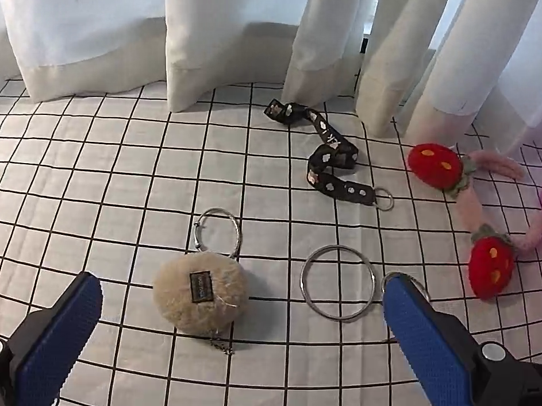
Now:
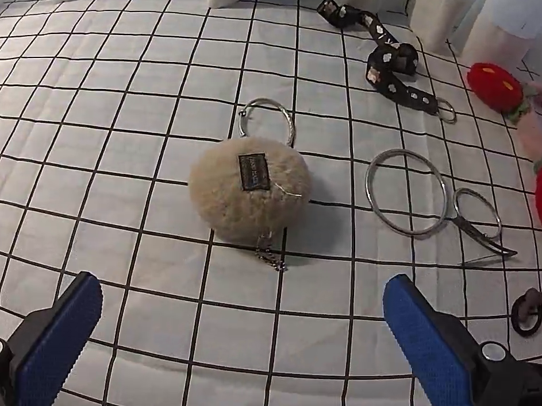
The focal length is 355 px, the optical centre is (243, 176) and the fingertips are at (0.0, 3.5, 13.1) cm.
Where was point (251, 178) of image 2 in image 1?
[199, 293]
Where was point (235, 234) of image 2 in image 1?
[192, 329]
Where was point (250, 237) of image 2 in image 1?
[204, 331]
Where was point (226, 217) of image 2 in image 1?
[182, 321]
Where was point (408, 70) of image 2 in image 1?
[348, 164]
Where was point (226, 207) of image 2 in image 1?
[180, 314]
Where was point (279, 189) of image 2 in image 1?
[220, 300]
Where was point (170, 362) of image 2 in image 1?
out of view
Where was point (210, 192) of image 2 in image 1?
[168, 302]
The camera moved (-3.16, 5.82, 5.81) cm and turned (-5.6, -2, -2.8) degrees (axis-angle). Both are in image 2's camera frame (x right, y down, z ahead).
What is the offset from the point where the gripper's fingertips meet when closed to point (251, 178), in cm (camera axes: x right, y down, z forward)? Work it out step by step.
Match in image 1: (199, 293)
Lens distortion: too large to triangulate
Depth by eye ≈ 19.9 cm
Right of the camera = (x - centre x) · depth / focal length = (251 - 243) · 19.9 / 355 = 0.4 cm
Down from the camera = (y - centre y) · depth / focal length = (178 - 176) · 19.9 / 355 = 0.1 cm
From the fingertips = (right, down, depth) - fingertips = (0.4, 0.1, 19.9) - (0.0, 3.5, 13.1) = (0.4, -3.4, 6.8) cm
Would closing now pinch that exact spot? no
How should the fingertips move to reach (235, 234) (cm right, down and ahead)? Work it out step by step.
Match in image 1: (192, 329)
Lens distortion: too large to triangulate
Depth by eye ≈ 20.3 cm
Right of the camera = (x - centre x) · depth / focal length = (235 - 243) · 20.3 / 355 = -0.5 cm
Down from the camera = (y - centre y) · depth / focal length = (234 - 176) · 20.3 / 355 = 3.3 cm
From the fingertips = (right, down, depth) - fingertips = (-0.5, 3.3, 20.3) - (0.0, 3.5, 13.1) = (-0.5, -0.2, 7.2) cm
Would closing now pinch that exact spot? no
